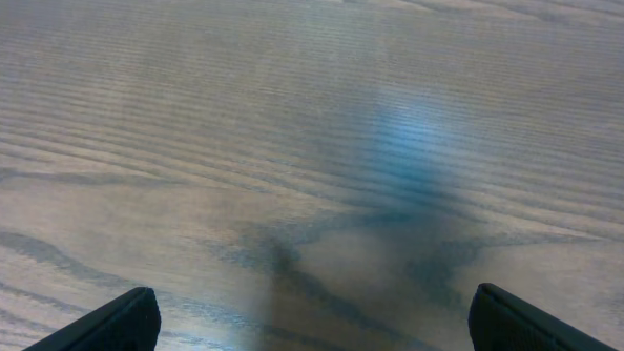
Operator: For my depth test, please say which of the spot at pixel (203, 177) and the spot at pixel (127, 312) is the farther object. Tell me briefly.
Robot: The spot at pixel (203, 177), it's more distant.
Operator: How far back from the lens is the spot at pixel (146, 68)? Tell me briefly.
Robot: Somewhere near 257mm.
Operator: quick q: the spot at pixel (56, 128) under 380mm from the cam? Reply YES or NO.
Robot: YES
Operator: Estimate the distance from the camera to the spot at pixel (547, 29). Tell me briefly.
Robot: It's roughly 270mm from the lens.
Operator: The spot at pixel (203, 177) and the spot at pixel (542, 88): distance? Tell me briefly.
Robot: About 245mm, straight-line.
Operator: the depth at the spot at pixel (542, 88)? Tell me briefly.
Robot: The depth is 245mm.
